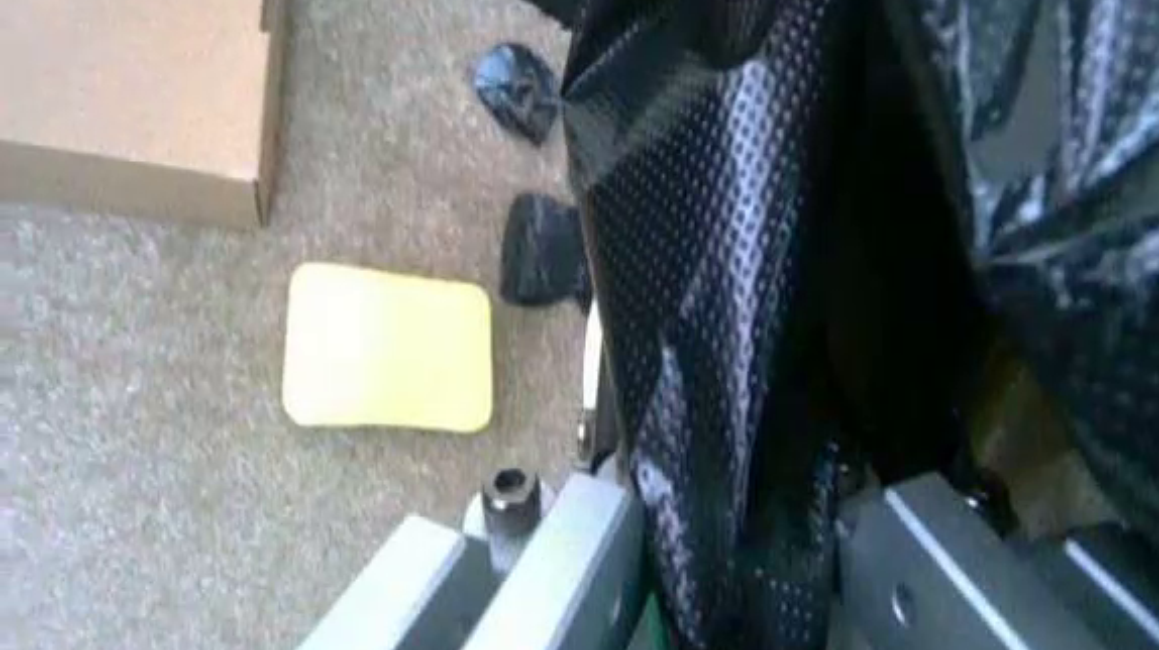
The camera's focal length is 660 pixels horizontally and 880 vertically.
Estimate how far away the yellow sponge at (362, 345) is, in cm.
35.9
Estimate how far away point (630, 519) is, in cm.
8.5
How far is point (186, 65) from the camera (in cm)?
32.7
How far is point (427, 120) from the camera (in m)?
0.442
